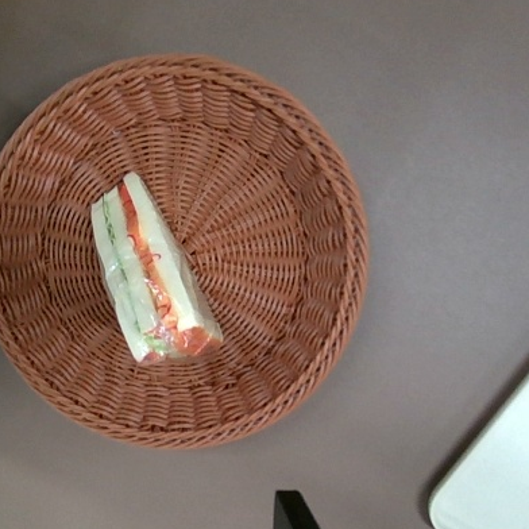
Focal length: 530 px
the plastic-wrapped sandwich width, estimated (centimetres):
5
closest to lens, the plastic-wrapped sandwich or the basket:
plastic-wrapped sandwich
